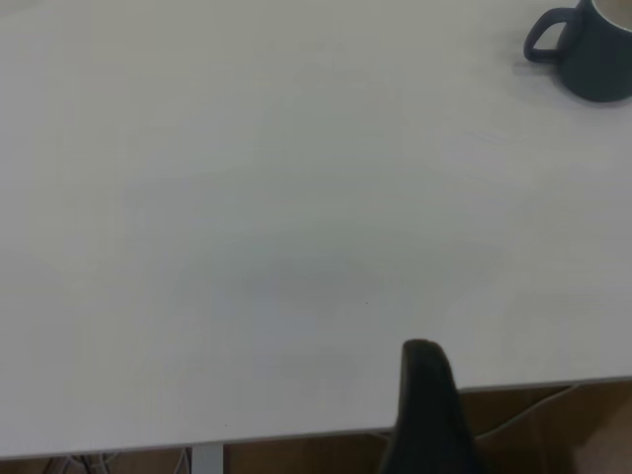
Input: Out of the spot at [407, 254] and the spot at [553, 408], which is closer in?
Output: The spot at [407, 254].
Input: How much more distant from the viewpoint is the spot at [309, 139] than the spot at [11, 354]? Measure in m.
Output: 0.085 m.
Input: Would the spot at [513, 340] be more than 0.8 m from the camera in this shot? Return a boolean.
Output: False
